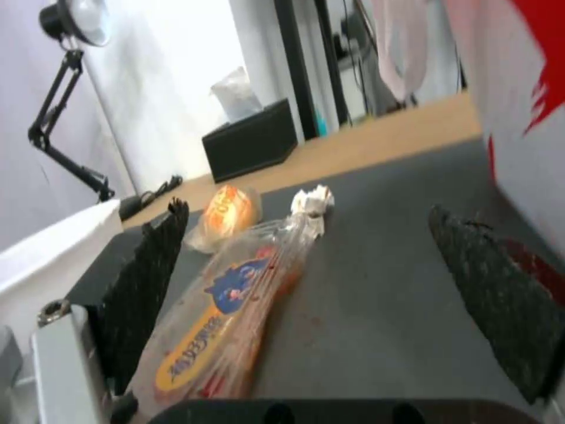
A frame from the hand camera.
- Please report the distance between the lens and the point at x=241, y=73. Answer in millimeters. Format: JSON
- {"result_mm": 653}
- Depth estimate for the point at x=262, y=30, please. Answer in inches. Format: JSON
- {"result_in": 33.4}
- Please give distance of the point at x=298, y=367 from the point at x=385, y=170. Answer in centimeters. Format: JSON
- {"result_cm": 26.8}
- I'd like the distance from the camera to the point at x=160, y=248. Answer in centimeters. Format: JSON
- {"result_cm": 9.9}
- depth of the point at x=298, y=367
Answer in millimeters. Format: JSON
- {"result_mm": 208}
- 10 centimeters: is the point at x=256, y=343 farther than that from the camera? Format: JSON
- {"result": true}
